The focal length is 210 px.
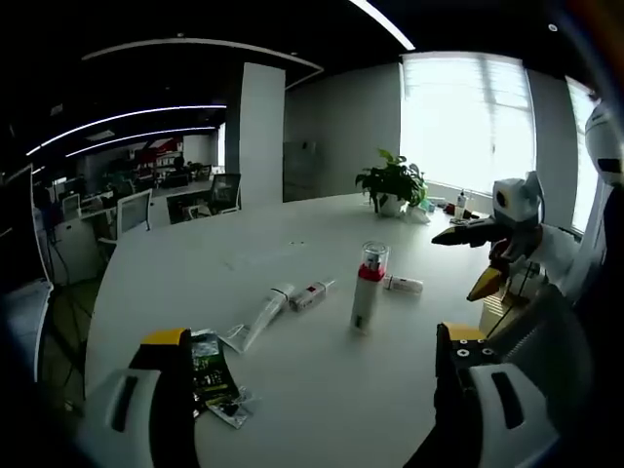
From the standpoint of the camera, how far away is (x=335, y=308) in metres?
0.40

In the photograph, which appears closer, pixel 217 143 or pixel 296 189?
pixel 296 189

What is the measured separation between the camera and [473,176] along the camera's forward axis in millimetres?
1805

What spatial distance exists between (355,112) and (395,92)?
29.14 inches

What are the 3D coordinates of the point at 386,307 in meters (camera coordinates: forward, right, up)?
(0.398, 0.149, -0.154)

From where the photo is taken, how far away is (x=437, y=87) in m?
1.76

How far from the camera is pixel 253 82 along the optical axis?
7.785 feet

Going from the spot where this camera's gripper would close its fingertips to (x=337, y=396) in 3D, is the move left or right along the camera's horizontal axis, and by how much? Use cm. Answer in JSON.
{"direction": "right", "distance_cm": 3.3}

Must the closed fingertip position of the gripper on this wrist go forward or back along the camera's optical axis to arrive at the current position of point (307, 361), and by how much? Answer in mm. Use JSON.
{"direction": "forward", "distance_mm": 152}

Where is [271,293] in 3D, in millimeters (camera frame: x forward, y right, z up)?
(400, -90, -121)

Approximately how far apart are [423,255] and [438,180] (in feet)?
6.73

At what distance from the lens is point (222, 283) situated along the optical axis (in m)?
0.46

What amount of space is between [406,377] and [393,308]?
0.569ft

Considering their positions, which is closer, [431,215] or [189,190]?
[431,215]

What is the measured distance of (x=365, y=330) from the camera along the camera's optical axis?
1.085 feet

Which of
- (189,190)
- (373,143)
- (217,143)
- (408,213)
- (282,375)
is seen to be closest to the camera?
(282,375)

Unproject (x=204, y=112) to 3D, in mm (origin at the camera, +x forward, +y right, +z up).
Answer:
(4154, -2949, 3219)

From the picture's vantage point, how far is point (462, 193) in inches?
50.72

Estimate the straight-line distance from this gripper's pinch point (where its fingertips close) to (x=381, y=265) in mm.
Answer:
202

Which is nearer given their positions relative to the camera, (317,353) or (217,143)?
(317,353)

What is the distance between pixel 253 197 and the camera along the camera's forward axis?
119.36 inches

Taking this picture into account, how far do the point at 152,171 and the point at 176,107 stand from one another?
1729 millimetres

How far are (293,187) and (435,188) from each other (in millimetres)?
2568

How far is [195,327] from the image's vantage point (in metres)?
0.32

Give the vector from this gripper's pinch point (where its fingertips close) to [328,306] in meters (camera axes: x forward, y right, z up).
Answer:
(0.283, 0.028, -0.099)

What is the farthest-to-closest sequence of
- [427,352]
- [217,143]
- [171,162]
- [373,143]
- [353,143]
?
[217,143], [171,162], [353,143], [373,143], [427,352]

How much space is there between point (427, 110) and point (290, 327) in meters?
2.80
